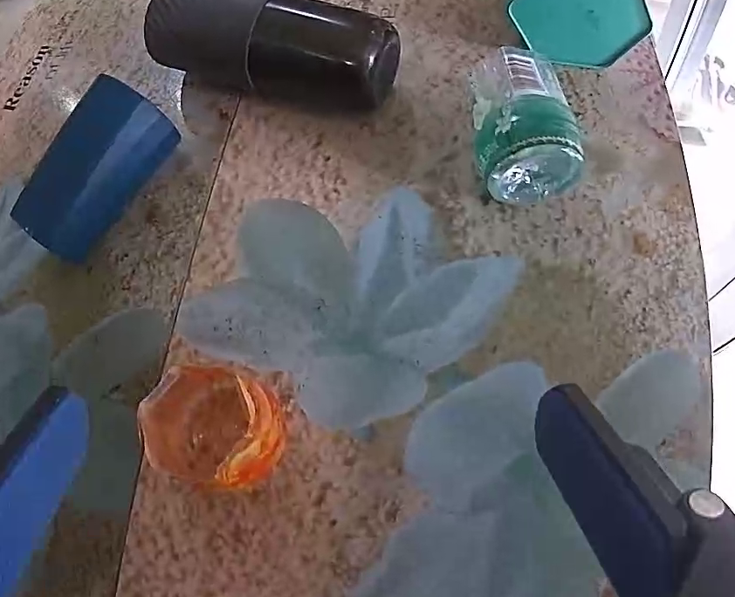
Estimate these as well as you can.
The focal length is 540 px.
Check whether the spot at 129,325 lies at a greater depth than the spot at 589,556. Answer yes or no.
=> Yes.
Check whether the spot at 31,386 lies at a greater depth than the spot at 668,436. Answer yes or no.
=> Yes.
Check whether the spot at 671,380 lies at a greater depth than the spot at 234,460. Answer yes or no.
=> Yes.
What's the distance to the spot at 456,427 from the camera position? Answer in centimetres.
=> About 27.6 cm.
